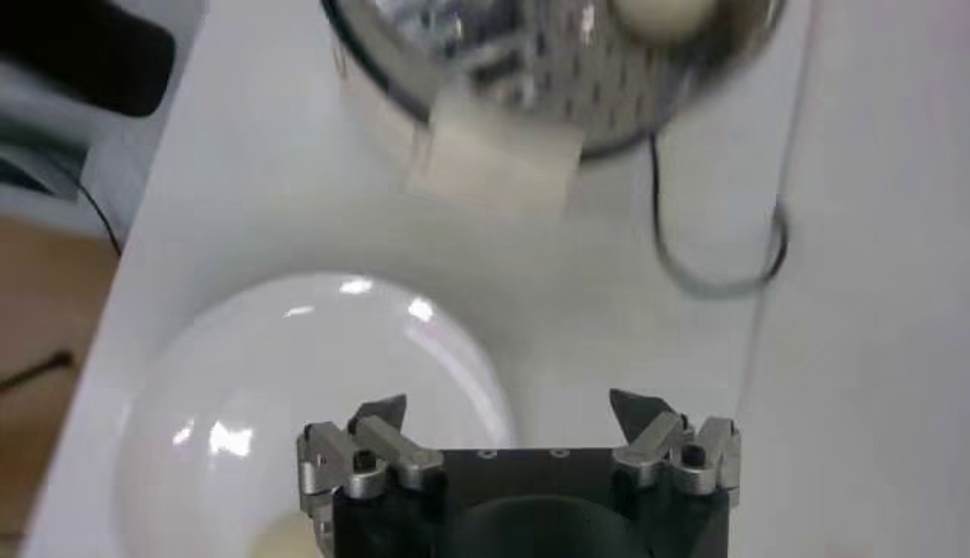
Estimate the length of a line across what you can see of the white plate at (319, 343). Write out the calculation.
Actual size ≈ 28.9 cm
Opposite edges: (116, 478), (463, 332)
Size in the image = √((463 − 116)² + (478 − 332)²) = 376 px
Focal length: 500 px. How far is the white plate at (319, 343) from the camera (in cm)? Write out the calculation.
Distance = focal length × actual size ÷ size in the image = 500 × 28.9 ÷ 376 = 38.4 cm
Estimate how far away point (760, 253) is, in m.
0.53
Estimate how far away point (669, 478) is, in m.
0.15
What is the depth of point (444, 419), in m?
0.44
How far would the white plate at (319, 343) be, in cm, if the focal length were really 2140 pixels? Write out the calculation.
Distance = focal length × actual size ÷ size in the image = 2140 × 28.9 ÷ 376 = 164.5 cm
